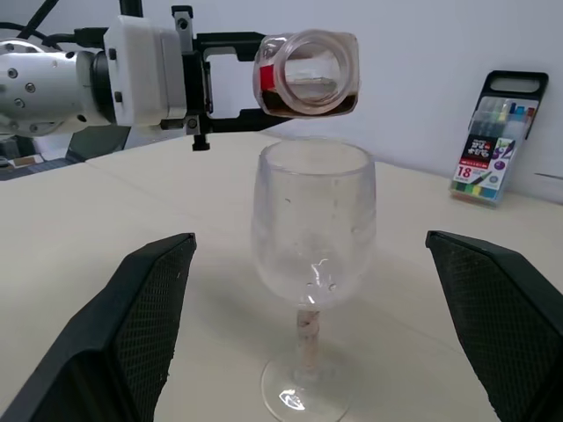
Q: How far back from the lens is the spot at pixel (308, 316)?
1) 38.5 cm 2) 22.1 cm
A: 2
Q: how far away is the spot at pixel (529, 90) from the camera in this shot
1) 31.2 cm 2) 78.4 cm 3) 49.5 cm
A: 3
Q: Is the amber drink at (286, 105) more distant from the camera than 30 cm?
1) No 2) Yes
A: 1
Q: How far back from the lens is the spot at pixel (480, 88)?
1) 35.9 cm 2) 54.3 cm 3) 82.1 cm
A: 2
